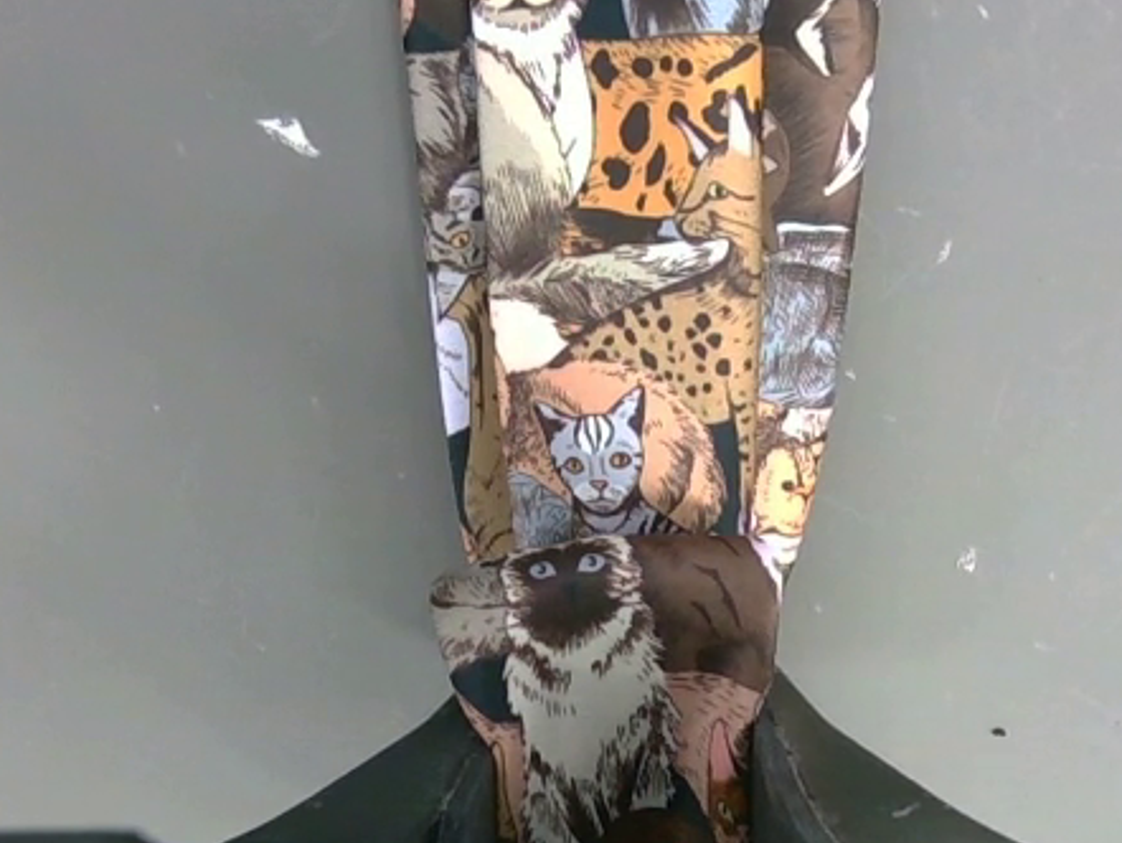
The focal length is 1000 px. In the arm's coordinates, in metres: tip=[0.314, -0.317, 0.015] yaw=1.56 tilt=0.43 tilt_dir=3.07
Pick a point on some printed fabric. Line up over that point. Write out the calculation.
Printed fabric: at (643, 97)
Going straight down, the gripper lands at: (631, 665)
Offset right in the image ≈ 0.002 m
Offset up in the image ≈ 0.078 m
Image right, in the arm's axes = (cos(yaw), sin(yaw)) = (cos(1.56), sin(1.56)) = (0.011, 1.000)
Image up, in the arm's axes = (-sin(yaw), cos(yaw)) = (-1.000, 0.011)
Move = offset right × image right + offset up × image up = 0.002 × (0.011, 1.000) + 0.078 × (-1.000, 0.011) = (-0.078, 0.003) m
Target = tip + move = (0.314, -0.317) + (-0.078, 0.003) = (0.236, -0.314) m
Length of the move = √((-0.078)² + 0.003²) = 0.078 m
Lined up before moving (within 0.02 m)? 0.078 ≥ 0.02, so no
